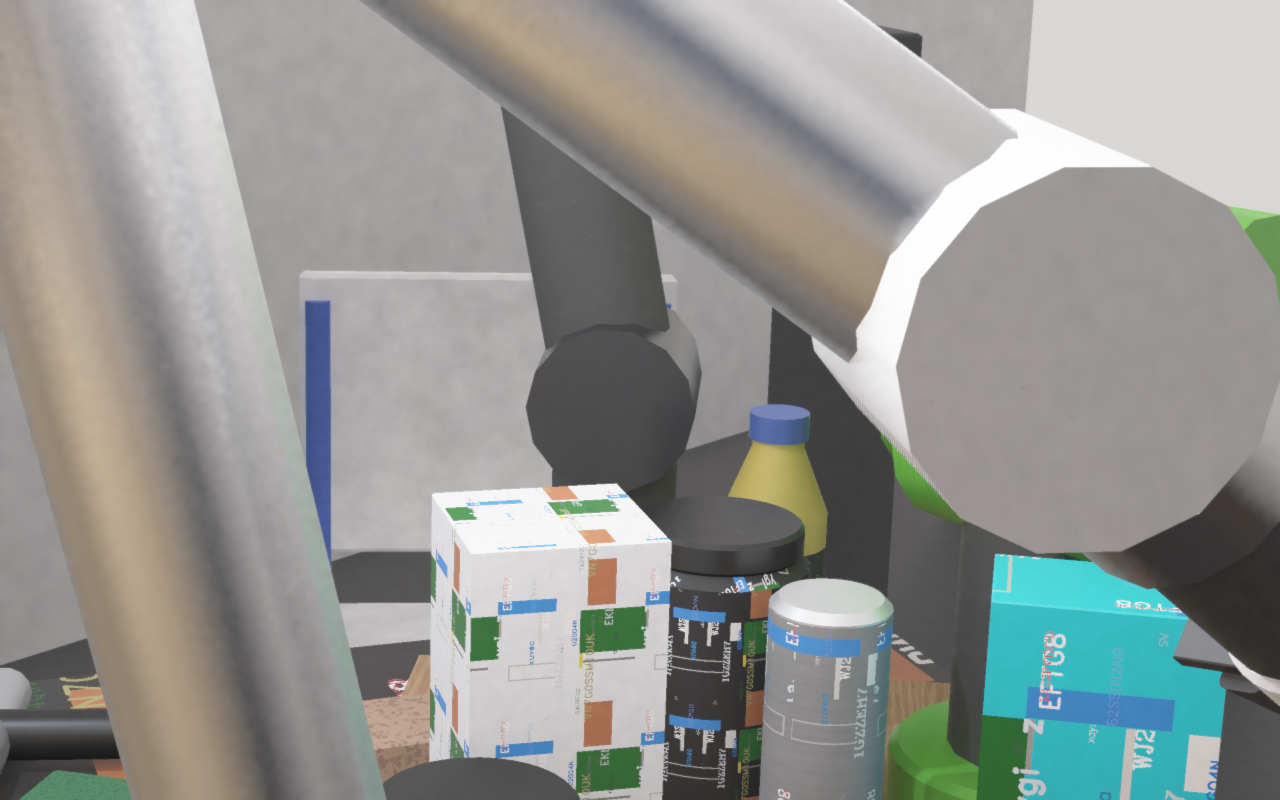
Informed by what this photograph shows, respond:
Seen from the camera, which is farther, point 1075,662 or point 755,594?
point 755,594

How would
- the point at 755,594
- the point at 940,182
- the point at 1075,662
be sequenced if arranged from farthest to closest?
1. the point at 755,594
2. the point at 1075,662
3. the point at 940,182

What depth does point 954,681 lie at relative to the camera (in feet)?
3.416

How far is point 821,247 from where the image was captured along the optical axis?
18.43 inches

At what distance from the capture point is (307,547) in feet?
1.801

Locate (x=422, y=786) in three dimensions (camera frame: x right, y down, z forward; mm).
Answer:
(-74, 132, 762)

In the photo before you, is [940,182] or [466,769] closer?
[940,182]

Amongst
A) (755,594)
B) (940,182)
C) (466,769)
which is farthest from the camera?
(755,594)

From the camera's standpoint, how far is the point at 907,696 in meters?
1.199

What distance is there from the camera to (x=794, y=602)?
940 mm

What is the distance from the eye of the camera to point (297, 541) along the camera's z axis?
544 mm

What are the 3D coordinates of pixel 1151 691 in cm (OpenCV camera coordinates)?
(20.3, 11.5, 88.3)

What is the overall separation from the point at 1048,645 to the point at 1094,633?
19mm

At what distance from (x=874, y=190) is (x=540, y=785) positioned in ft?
1.182

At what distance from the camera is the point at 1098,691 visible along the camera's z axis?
887mm

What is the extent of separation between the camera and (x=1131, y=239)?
446 mm

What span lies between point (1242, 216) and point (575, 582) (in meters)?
0.388

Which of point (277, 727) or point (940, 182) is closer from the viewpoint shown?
point (940, 182)

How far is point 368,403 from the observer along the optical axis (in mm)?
2502

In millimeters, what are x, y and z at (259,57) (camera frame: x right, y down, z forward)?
(-644, -580, 3775)

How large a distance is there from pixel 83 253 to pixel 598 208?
0.598 m

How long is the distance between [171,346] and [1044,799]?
50.3cm

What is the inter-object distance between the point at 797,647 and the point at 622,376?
8.43 inches
